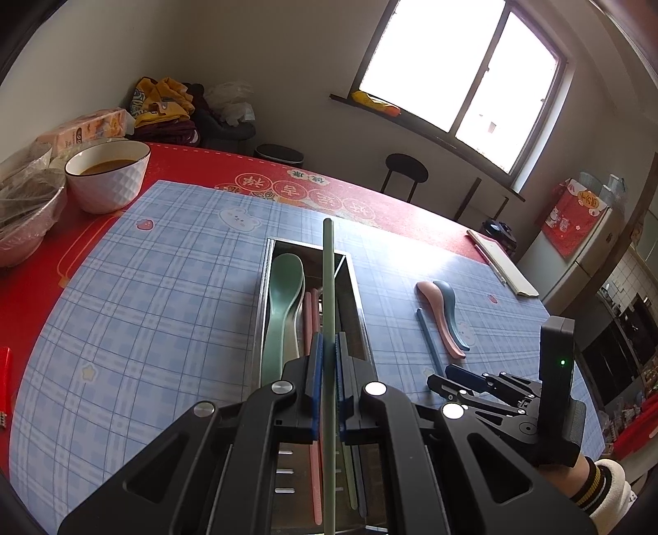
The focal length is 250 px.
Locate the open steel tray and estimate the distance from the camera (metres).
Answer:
[265,288], 0.211 metres

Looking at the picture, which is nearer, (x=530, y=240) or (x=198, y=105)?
(x=198, y=105)

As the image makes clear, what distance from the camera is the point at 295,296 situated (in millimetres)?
241

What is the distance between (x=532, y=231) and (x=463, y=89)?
1.356m

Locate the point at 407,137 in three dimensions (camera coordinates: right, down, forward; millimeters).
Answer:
(429, -723, 1161)

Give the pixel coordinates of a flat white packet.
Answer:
(502,264)

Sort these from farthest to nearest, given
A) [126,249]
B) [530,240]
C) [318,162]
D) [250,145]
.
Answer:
[530,240] → [318,162] → [250,145] → [126,249]

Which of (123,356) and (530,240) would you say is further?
(530,240)

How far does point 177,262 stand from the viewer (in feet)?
0.806

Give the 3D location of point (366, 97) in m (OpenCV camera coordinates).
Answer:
(0.194, -0.859, 1.011)

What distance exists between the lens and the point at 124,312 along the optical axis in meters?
0.177

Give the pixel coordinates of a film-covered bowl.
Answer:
[25,205]

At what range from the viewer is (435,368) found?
25.8 centimetres

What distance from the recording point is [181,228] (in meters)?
0.286

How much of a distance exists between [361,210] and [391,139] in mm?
918

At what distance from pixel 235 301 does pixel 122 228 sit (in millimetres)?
194

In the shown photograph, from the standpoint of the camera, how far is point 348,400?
0.242 ft

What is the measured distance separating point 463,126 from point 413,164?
0.555 metres

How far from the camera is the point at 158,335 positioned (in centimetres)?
18.0

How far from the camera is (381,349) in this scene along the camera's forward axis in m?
0.256

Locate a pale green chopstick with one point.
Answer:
(327, 268)
